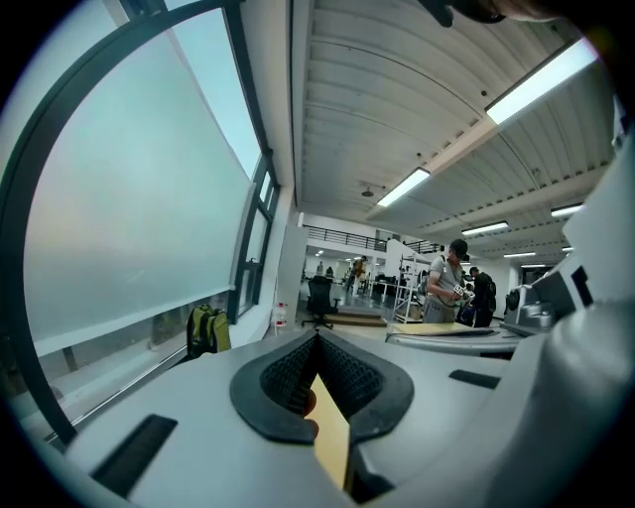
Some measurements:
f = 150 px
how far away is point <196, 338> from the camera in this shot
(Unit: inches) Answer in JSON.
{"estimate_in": 29.2}
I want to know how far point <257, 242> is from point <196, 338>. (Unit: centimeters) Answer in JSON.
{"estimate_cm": 161.6}
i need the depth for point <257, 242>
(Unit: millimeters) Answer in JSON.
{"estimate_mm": 2168}
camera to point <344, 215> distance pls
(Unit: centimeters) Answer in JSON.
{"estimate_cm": 382.7}
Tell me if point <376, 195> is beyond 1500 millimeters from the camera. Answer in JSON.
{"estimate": true}
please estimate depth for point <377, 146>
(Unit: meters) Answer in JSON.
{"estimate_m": 1.648}
